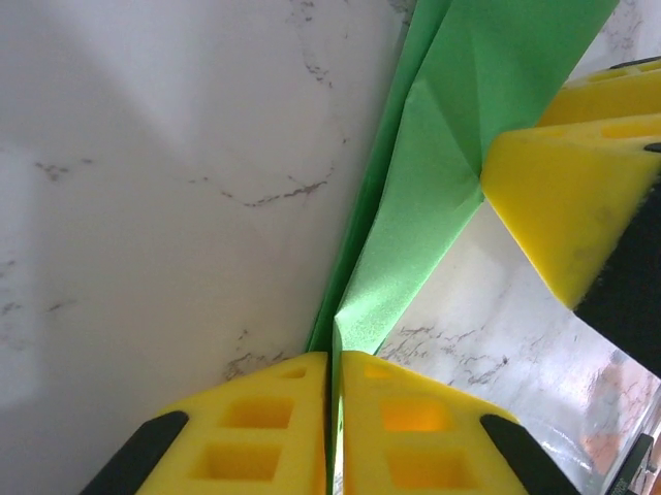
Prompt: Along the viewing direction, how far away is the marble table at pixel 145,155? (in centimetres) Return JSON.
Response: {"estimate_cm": 6.1}

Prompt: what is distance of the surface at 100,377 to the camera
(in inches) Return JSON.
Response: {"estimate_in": 2.5}

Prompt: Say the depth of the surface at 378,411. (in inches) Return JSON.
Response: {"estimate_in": 2.6}

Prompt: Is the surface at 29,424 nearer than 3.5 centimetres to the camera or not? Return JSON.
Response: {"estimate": false}

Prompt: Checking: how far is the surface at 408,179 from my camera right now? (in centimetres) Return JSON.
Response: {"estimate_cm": 9.5}

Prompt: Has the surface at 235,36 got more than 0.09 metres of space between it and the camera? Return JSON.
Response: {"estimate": false}

